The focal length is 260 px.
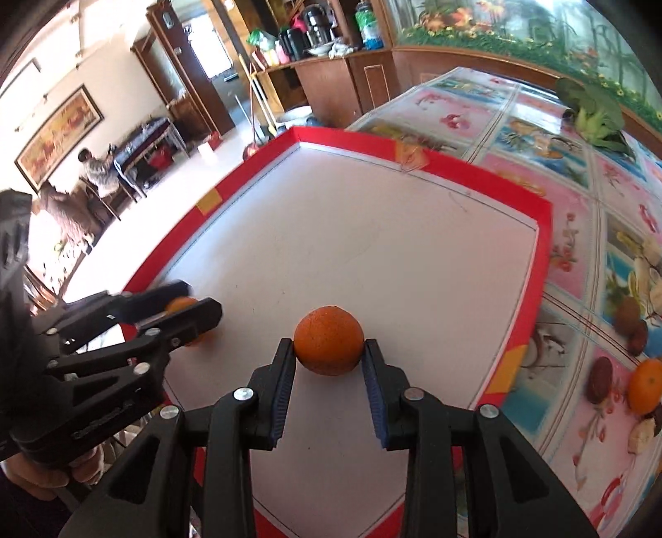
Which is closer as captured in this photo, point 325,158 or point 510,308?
point 510,308

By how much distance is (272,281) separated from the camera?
0.542 ft

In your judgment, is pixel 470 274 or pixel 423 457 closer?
pixel 423 457

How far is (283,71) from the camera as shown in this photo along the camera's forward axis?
1.408m

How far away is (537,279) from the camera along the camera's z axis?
107mm

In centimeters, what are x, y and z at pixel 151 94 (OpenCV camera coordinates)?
(-303.6, -318.8, 268.6)

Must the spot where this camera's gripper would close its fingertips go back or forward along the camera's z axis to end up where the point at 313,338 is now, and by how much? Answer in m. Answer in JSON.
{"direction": "back", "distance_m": 0.024}

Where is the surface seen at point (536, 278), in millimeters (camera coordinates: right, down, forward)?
(118, -1, 110)

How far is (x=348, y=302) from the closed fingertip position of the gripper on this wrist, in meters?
0.030

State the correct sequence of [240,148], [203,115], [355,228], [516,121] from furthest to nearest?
[203,115], [240,148], [516,121], [355,228]

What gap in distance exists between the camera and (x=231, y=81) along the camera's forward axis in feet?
9.388

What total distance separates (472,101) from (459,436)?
0.414 metres

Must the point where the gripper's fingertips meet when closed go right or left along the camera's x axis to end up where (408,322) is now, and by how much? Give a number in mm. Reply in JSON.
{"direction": "right", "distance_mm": 41}

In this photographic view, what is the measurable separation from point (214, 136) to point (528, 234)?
342.7 cm

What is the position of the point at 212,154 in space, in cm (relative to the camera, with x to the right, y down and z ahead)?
(-134.1, -145.8, 249.4)

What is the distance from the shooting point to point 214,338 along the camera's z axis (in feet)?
0.503

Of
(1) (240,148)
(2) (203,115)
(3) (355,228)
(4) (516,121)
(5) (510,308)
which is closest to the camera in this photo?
(5) (510,308)

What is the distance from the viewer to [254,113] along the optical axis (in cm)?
173.0

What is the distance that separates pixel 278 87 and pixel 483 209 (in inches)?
77.57

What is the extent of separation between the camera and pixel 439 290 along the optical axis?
0.439ft

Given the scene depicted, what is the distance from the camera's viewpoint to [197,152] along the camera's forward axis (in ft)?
9.092

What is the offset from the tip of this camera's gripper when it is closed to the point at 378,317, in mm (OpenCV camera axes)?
(26, -16, 6)

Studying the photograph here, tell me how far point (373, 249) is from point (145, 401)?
150 mm

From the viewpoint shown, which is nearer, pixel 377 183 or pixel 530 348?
pixel 530 348

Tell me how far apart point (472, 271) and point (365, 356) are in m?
0.084

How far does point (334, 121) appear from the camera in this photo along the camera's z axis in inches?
53.83

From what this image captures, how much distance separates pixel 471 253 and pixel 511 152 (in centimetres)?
16.1
